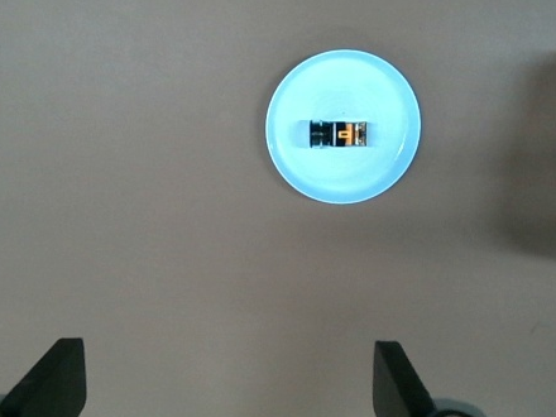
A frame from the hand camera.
the point at (288, 224) camera distance (mm):
642
straight-line distance the point at (325, 312) to the point at (465, 148) (mm):
280
camera depth of the point at (526, 249) (mm):
647
the point at (158, 100) z-depth (mm):
606
distance from camera to the point at (325, 312) (mm):
670
range the point at (526, 249) to the point at (288, 224) (mm):
310
the point at (465, 148) distance from lens (mm):
616
dist the point at (158, 100) to the point at (482, 281) (mm):
481
